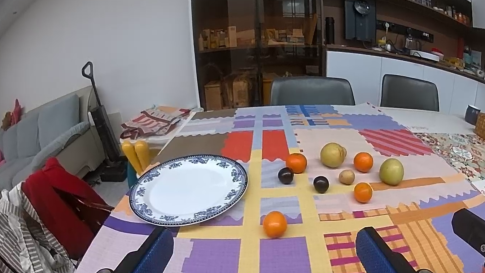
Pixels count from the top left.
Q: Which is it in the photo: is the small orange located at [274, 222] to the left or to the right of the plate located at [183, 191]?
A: right
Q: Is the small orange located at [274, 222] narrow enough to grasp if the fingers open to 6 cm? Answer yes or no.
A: yes
